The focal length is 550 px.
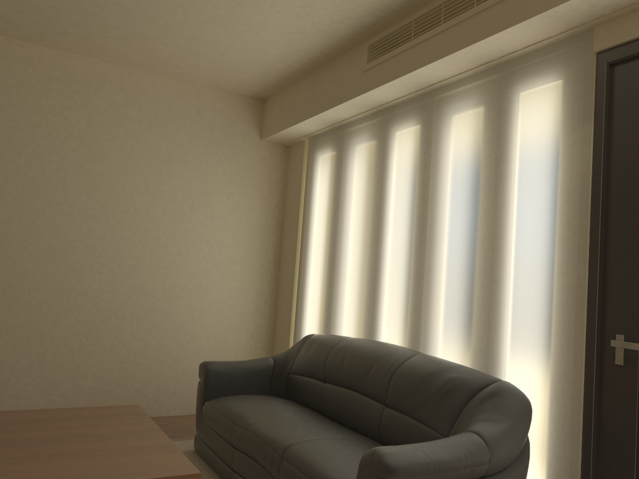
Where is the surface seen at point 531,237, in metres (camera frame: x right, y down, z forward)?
(1.09, -0.01, 2.85)

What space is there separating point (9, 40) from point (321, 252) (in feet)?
9.80

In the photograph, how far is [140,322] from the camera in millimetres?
4775

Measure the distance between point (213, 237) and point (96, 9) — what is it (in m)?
2.14

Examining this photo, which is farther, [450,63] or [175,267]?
[175,267]

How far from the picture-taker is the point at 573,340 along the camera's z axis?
8.47ft

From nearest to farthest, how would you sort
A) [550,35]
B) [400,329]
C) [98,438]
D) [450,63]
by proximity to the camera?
[98,438], [550,35], [450,63], [400,329]

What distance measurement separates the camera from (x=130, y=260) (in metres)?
4.75

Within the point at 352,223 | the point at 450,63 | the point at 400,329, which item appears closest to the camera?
the point at 450,63

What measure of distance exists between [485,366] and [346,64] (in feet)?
7.80

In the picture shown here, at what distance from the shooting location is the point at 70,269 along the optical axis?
451 centimetres

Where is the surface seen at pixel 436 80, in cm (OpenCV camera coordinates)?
(74, -101, 350)

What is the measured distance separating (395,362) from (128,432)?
145 cm

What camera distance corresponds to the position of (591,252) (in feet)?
8.41

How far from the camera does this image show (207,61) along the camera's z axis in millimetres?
4524

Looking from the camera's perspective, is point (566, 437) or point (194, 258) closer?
point (566, 437)

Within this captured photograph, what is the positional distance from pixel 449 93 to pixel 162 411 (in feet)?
11.6

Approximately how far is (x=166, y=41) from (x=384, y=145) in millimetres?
1828

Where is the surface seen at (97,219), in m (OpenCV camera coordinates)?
(-1.85, -0.17, 4.63)

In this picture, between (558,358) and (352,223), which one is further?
(352,223)

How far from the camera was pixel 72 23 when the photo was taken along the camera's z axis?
157 inches

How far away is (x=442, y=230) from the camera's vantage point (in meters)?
3.43

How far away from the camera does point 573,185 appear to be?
2665 millimetres
